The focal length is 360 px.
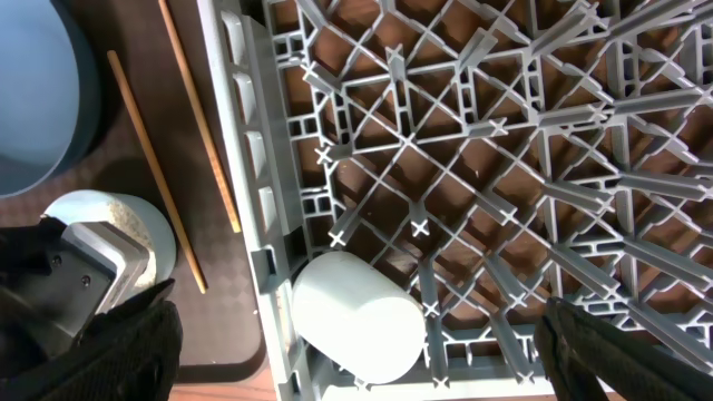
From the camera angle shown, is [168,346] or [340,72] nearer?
[168,346]

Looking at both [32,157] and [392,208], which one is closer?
[392,208]

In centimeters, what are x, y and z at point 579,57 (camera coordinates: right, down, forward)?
(17.0, -10.6, 26.8)

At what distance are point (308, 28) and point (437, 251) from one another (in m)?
0.212

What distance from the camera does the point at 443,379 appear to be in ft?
0.776

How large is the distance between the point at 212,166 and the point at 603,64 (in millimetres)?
329

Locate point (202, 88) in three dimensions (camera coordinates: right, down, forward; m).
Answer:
(-0.134, -0.098, 0.320)

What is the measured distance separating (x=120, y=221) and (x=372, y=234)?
0.712 feet

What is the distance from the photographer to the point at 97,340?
6.8cm

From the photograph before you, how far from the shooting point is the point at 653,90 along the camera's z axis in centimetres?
26.4

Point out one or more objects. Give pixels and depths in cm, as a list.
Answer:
- white cup [357,318]: 21.4 cm

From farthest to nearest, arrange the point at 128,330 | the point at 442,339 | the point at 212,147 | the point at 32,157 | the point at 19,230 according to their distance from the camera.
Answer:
the point at 32,157, the point at 212,147, the point at 442,339, the point at 19,230, the point at 128,330

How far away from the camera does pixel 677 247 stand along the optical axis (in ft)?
0.917

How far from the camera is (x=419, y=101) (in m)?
0.292

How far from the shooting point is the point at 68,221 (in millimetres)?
320

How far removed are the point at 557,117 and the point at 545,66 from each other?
41 millimetres

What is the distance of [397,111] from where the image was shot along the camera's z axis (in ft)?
0.953

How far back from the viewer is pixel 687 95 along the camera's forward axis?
0.250 metres
